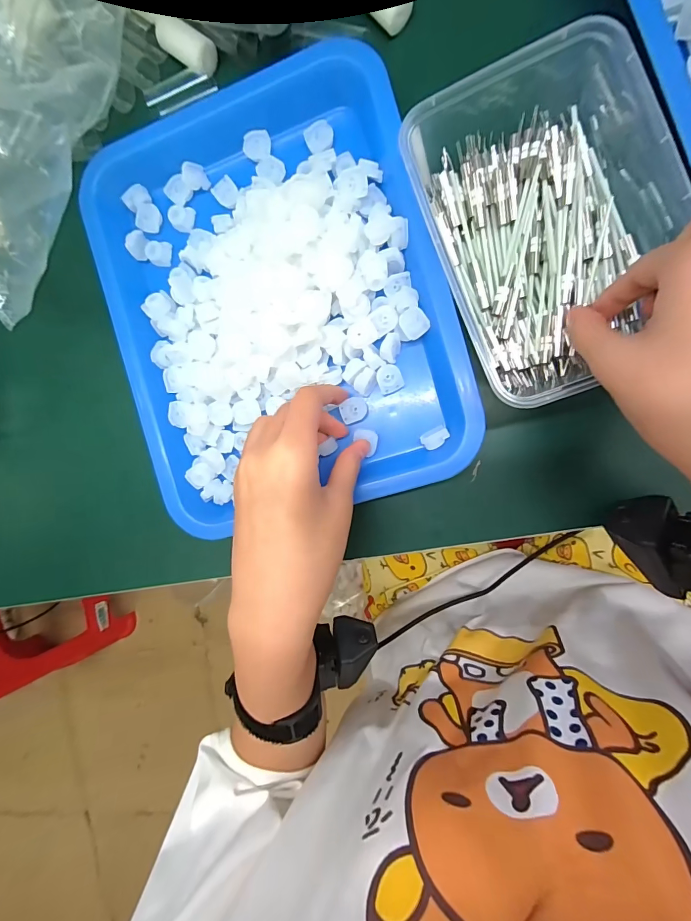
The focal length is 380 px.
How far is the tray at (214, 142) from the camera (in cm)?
26.2
